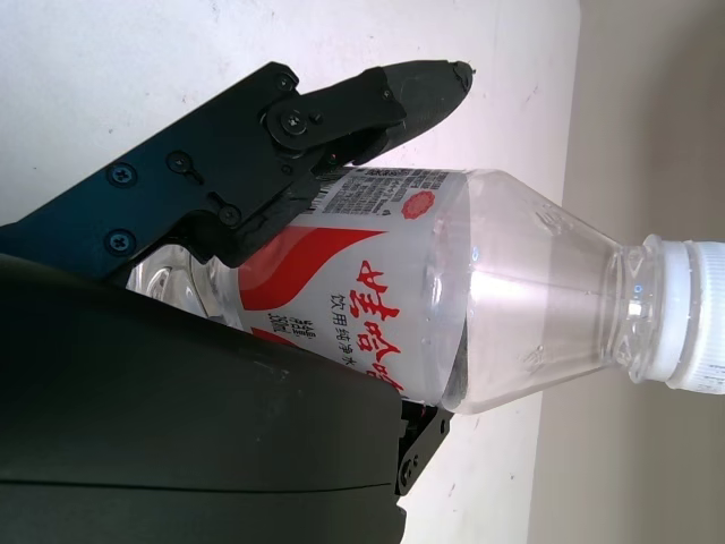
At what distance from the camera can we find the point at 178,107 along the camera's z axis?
181 mm

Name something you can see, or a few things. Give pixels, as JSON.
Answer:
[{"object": "label", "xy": [339, 306]}]

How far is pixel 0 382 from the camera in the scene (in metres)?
0.045

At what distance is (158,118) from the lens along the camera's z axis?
17.4 cm

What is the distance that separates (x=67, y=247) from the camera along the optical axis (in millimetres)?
61
